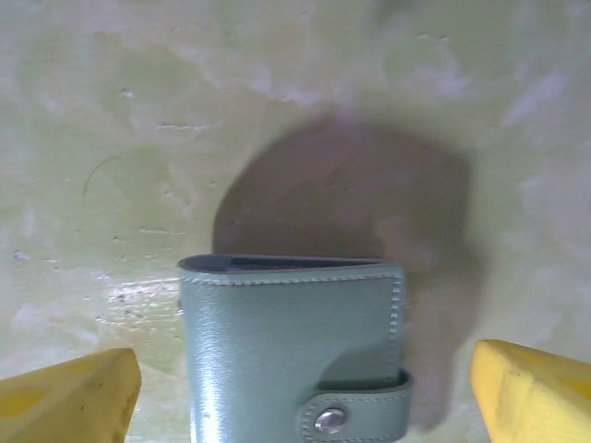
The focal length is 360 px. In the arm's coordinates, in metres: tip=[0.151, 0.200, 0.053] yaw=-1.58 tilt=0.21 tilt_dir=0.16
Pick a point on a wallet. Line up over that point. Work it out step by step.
Wallet: at (294, 337)
Going straight down, the gripper lands at: (306, 320)
Offset right in the picture ~ -0.004 m
Offset up in the picture ~ -0.006 m
Picture right, in the arm's axes = (cos(yaw), sin(yaw)) = (cos(-1.58), sin(-1.58)) = (-0.009, -1.000)
Picture up, in the arm's axes = (-sin(yaw), cos(yaw)) = (1.000, -0.009)
Move = offset right * picture right + offset up * picture up = -0.004 * (-0.009, -1.000) + (-0.006) * (1.000, -0.009) = (-0.006, 0.004) m
Goal = tip + move = (0.151, 0.200) + (-0.006, 0.004) = (0.145, 0.204) m
Length of the move = sqrt((-0.006)**2 + 0.004**2) = 0.007 m
Lined up already (within 0.02 m)? 0.007 < 0.02, so yes
